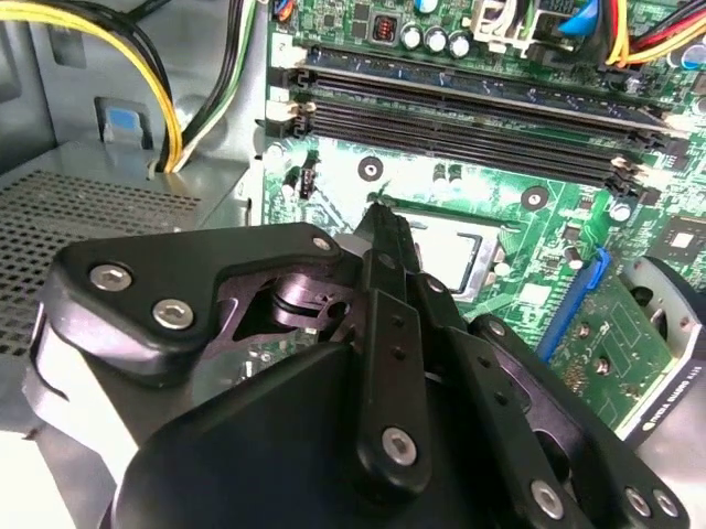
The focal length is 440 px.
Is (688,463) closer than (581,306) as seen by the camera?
No

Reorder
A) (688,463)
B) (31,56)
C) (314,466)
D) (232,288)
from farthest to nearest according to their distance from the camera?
(688,463) → (31,56) → (232,288) → (314,466)

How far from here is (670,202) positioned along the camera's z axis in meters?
0.19

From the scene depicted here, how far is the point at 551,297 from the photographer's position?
22.5 cm

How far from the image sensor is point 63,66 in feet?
0.64

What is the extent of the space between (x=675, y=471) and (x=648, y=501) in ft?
0.75

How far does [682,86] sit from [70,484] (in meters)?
0.24

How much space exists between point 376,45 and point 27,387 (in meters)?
0.15

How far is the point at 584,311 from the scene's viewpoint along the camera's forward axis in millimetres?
207

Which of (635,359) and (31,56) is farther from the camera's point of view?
(31,56)

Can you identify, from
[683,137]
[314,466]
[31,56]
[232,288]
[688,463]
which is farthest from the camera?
[688,463]

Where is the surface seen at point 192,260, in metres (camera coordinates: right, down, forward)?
(-0.031, 0.000, 0.085)

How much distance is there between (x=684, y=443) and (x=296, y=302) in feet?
0.84

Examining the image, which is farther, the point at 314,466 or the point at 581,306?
the point at 581,306

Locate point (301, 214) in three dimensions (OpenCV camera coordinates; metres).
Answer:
(-0.025, -0.023, 0.214)

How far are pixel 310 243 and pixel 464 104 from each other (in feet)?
0.33

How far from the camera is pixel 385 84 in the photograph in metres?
0.17

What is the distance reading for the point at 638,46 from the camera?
13.4 centimetres

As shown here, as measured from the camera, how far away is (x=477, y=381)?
0.09m

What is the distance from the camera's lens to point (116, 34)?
13.0 cm

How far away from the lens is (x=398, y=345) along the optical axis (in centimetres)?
8.7

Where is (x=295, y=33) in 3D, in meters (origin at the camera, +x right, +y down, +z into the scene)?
(-0.022, -0.089, 0.169)

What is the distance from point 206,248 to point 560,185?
0.530 ft
